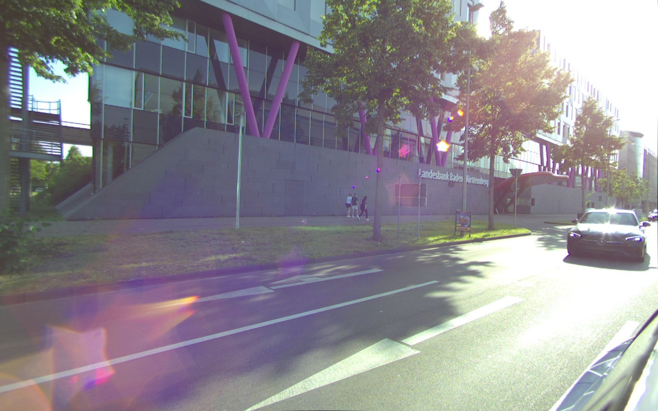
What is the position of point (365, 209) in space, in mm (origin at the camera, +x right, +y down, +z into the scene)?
(2722, 500, 22657)

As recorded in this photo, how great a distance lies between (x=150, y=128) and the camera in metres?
19.6

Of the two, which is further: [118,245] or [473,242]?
[473,242]

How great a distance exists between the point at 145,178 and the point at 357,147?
57.0 ft

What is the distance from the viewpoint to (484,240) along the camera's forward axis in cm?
1444

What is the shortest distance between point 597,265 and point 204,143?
709 inches

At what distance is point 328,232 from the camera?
1468 centimetres

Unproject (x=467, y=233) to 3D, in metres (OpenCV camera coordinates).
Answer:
(6.64, 1.40, 15.82)

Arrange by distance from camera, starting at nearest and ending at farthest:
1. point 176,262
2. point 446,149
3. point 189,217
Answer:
point 176,262 → point 189,217 → point 446,149

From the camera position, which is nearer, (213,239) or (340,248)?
(340,248)

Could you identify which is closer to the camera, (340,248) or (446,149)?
(340,248)

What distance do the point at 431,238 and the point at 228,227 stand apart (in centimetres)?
864

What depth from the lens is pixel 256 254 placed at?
8825 mm

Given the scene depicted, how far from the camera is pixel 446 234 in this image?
15487 mm

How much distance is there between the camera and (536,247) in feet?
39.2

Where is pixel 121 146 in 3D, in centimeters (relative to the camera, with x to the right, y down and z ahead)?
(-1314, -342, 2195)

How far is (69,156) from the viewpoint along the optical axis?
62865mm

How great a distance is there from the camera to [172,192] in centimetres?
1827

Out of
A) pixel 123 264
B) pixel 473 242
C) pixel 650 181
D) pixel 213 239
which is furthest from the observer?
pixel 650 181

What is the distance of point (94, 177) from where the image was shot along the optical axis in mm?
18227

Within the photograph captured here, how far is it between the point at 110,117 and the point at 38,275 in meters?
15.1

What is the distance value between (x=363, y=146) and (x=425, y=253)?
67.3 feet

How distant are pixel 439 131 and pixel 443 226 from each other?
66.9 ft
